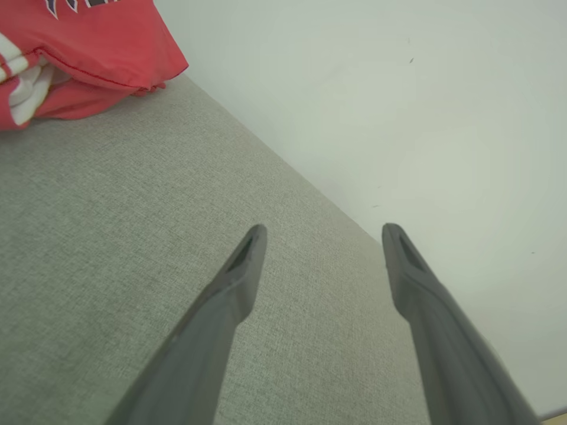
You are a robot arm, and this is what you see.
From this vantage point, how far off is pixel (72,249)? 175 millimeters
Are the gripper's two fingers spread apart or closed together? They are spread apart.
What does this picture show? Two dark gripper fingers point over a plain grey surface beside a white area, with part of a red cloth item with white markings in the top left corner.
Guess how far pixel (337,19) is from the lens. 480 millimeters
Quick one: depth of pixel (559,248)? 622 millimeters
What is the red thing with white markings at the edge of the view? It looks like a piece of fabric, possibly a garment.
